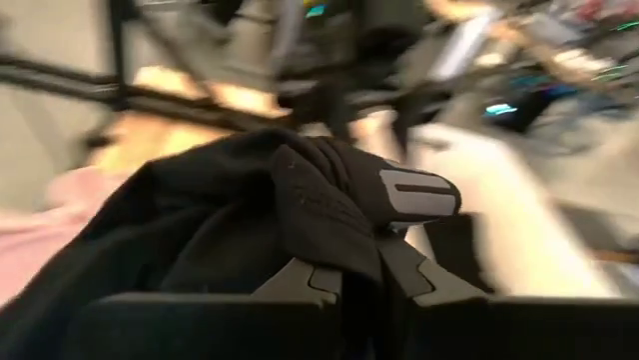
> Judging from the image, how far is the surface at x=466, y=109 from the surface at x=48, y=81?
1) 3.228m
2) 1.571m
1
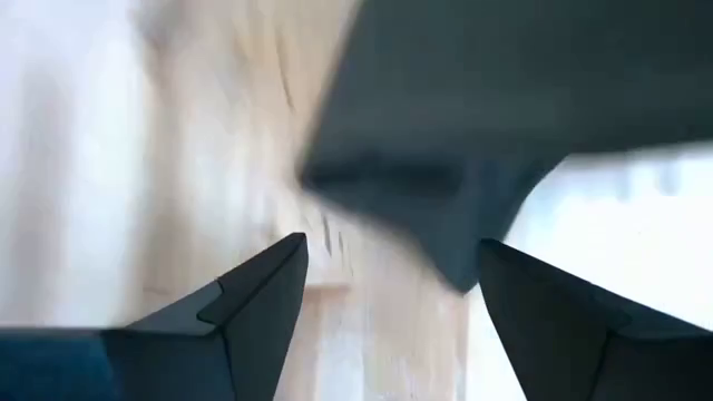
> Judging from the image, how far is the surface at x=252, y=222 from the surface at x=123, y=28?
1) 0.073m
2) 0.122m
1
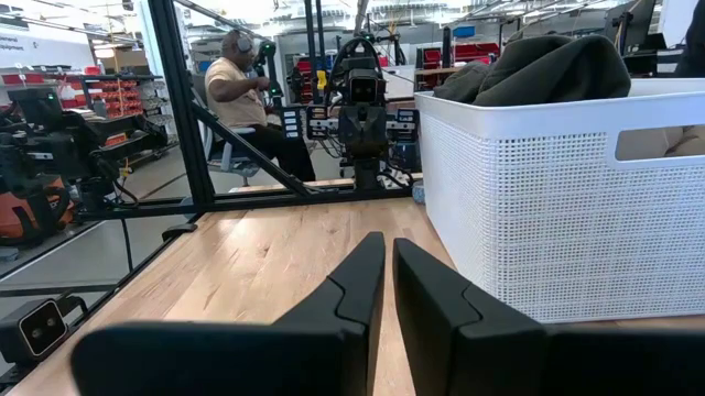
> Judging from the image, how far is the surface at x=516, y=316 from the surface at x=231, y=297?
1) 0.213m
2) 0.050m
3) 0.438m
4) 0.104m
3
